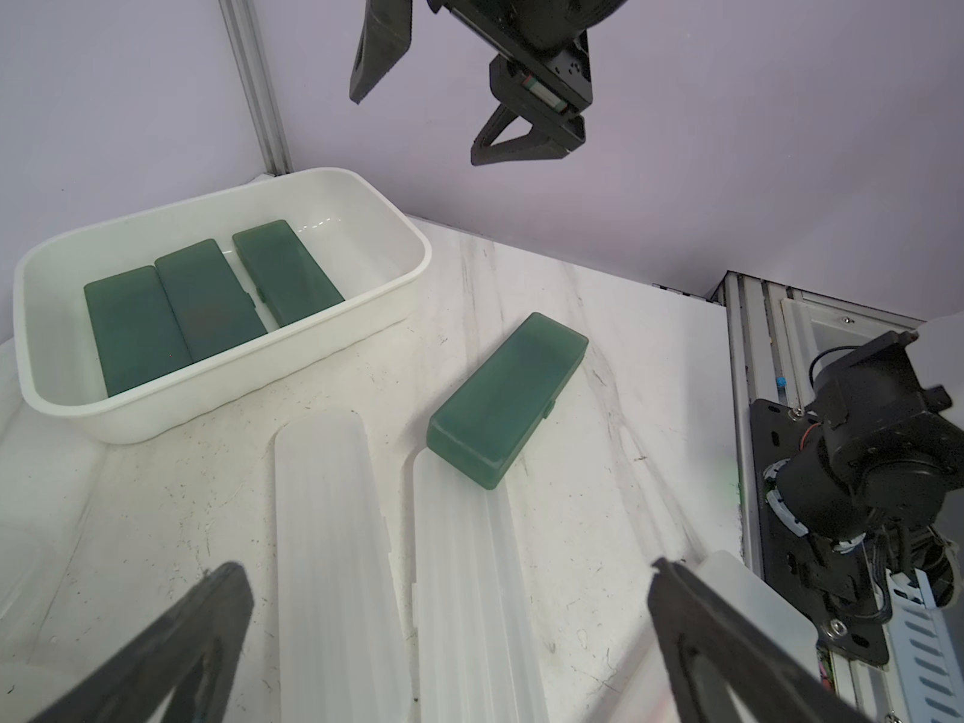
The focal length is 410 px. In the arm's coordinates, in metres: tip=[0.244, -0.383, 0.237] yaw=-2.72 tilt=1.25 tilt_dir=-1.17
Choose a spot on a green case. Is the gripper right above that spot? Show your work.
Green case: pixel (488, 417)
Where the gripper would land: (446, 707)
Error right in the picture ≈ 0.031 m
Error up in the picture ≈ 0.170 m
Picture right, in the arm's axes = (cos(yaw), sin(yaw)) = (cos(-2.72), sin(-2.72)) = (-0.912, -0.409)
Picture up, in the arm's axes = (-sin(yaw), cos(yaw)) = (0.409, -0.912)
Move = error right × picture right + error up × picture up = 0.031 × (-0.912, -0.409) + 0.170 × (0.409, -0.912) = (0.041, -0.168) m
Goal = tip + move = (0.244, -0.383) + (0.041, -0.168) = (0.285, -0.551) m
Length of the move = √(0.041² + (-0.168)²) = 0.173 m
Lined up (within 0.02 m)? 0.173 ≥ 0.02, so no
